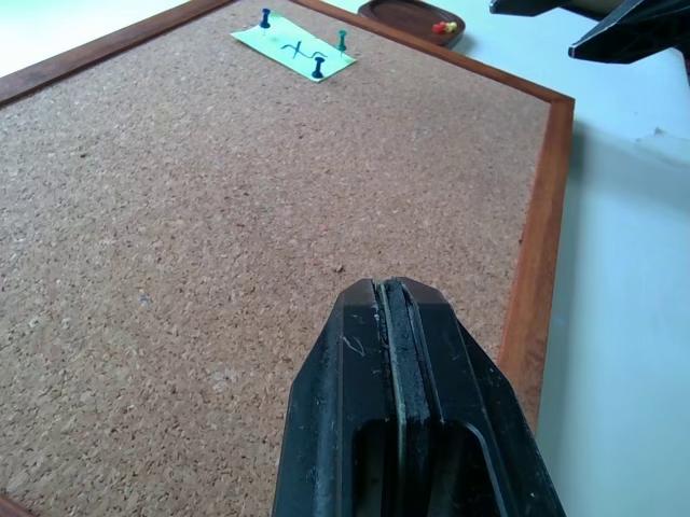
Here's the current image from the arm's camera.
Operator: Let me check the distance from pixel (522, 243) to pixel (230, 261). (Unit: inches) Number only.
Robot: 5.6
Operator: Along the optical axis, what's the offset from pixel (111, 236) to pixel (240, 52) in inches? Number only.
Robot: 4.5
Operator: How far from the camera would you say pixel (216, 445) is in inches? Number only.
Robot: 5.0
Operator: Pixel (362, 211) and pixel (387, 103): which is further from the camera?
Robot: pixel (387, 103)
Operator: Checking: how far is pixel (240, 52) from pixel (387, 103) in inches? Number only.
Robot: 4.2
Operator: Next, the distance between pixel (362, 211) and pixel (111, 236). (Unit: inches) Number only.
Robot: 4.3
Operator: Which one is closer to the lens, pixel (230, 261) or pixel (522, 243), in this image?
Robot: pixel (230, 261)
